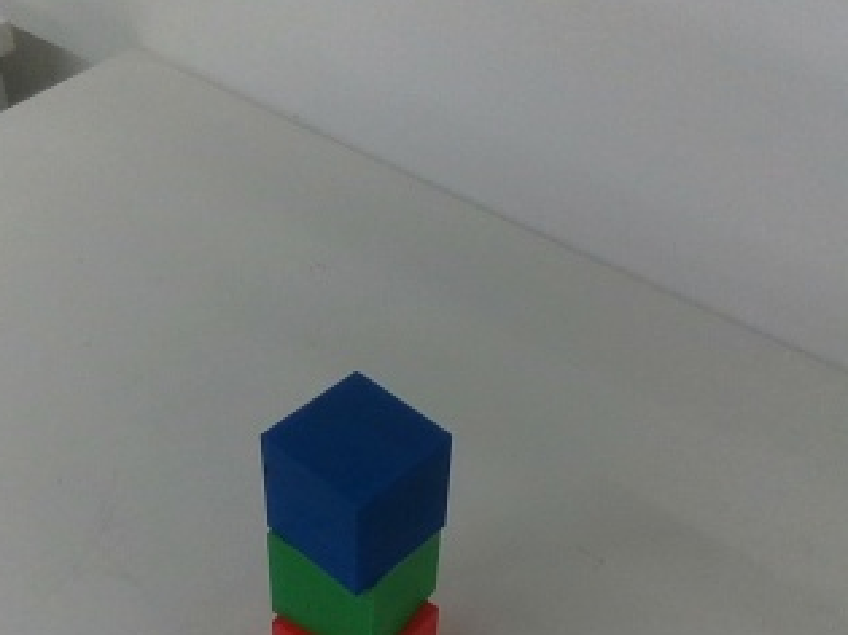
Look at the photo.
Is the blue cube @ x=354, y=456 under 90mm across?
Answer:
yes
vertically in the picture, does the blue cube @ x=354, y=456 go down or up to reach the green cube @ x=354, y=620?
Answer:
down
